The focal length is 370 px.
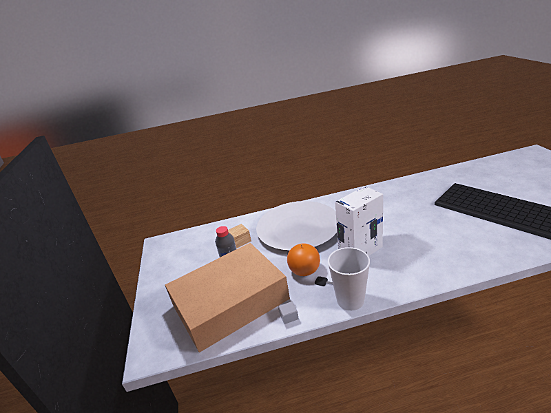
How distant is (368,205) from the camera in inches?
33.10

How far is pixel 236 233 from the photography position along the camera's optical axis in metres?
1.015

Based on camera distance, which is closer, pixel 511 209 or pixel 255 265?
pixel 255 265

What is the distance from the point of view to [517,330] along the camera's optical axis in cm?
164.1

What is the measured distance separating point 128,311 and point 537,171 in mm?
1397

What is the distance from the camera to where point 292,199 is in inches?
113.51

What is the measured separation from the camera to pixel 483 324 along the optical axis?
169.0 centimetres

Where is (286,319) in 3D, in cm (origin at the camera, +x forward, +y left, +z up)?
(76.8, -2.4, -23.7)

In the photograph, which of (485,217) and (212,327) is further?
(485,217)

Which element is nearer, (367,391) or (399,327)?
(367,391)

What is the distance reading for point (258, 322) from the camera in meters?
0.790

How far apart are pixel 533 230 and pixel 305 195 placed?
204.8cm

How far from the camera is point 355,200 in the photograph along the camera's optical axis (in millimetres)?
849

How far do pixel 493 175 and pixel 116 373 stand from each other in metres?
1.273

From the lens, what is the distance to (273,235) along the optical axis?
1.042 m

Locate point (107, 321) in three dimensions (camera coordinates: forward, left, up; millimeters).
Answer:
(1045, 481, -330)

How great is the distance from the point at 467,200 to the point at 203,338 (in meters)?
0.801

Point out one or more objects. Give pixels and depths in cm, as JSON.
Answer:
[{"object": "cup", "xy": [349, 283], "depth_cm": 72.8}, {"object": "box", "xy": [227, 294], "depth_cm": 77.4}, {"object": "plate", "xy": [297, 224], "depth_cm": 107.2}, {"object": "bottle", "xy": [224, 241], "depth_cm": 92.3}]
